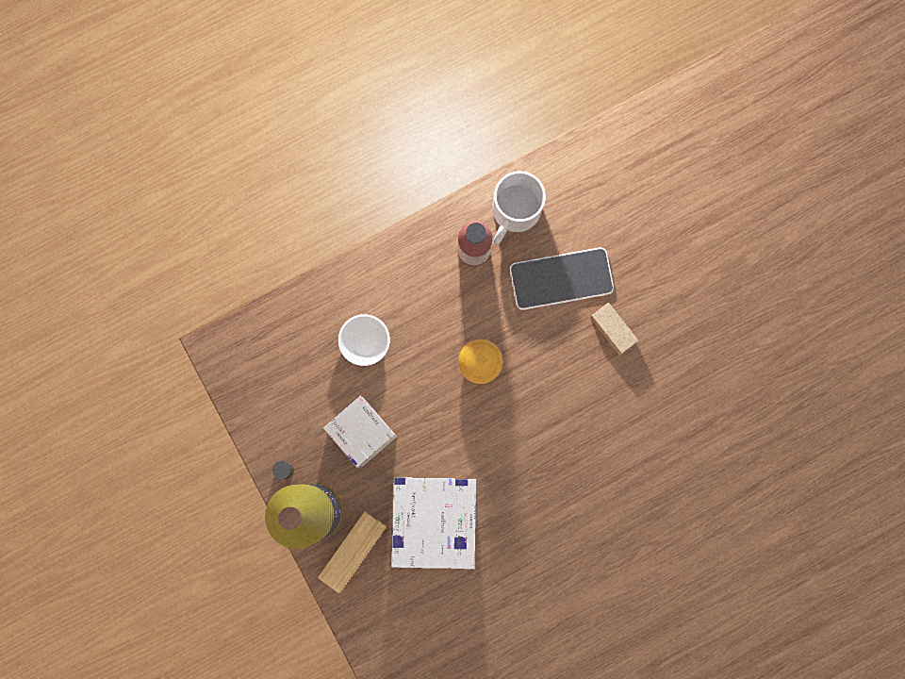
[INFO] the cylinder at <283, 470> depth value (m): 1.91
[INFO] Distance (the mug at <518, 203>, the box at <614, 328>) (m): 0.25
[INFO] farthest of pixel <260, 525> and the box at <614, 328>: pixel <260, 525>
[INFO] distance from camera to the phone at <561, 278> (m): 1.99
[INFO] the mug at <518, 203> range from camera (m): 2.00
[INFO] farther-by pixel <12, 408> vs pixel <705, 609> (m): 0.63
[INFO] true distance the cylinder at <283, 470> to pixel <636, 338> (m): 0.59
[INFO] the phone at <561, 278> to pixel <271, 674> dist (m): 1.08
